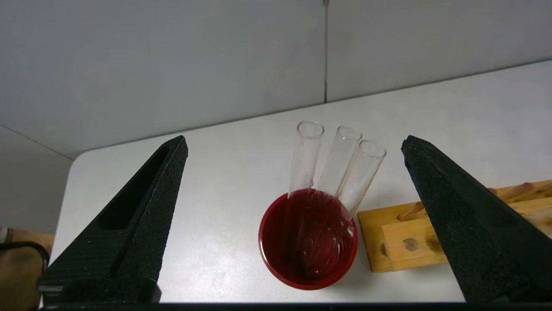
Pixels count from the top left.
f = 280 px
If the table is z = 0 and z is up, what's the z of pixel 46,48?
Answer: 17.7 cm
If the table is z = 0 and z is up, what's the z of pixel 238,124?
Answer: 0.0 cm
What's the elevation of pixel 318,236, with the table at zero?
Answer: 3.8 cm
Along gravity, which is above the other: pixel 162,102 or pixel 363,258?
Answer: pixel 162,102
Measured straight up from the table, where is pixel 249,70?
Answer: 9.3 cm
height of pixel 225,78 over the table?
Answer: 8.7 cm
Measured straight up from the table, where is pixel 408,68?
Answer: 4.1 cm
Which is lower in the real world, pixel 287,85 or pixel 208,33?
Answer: pixel 287,85
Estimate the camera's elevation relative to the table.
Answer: 33.2 cm
